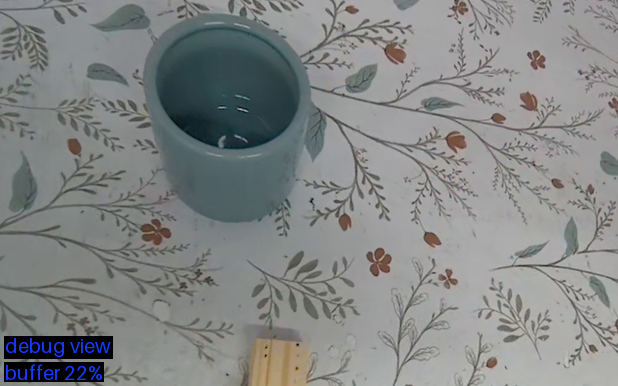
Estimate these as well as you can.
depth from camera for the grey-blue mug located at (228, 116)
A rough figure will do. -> 0.34 m.
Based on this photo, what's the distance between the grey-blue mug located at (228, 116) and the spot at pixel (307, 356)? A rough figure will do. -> 0.14 m.
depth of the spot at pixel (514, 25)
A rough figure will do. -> 0.43 m.
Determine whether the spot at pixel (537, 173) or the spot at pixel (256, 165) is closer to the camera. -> The spot at pixel (256, 165).
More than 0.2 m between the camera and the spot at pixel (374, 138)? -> Yes.
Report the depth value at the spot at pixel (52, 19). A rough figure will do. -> 0.37 m.
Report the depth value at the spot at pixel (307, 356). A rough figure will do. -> 0.28 m.
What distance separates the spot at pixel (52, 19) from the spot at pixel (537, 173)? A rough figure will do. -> 0.32 m.
